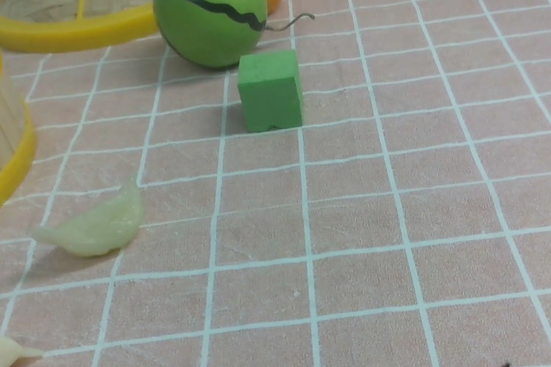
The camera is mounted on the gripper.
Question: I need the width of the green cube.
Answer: Around 3.6 centimeters.

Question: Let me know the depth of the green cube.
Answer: Around 39.5 centimeters.

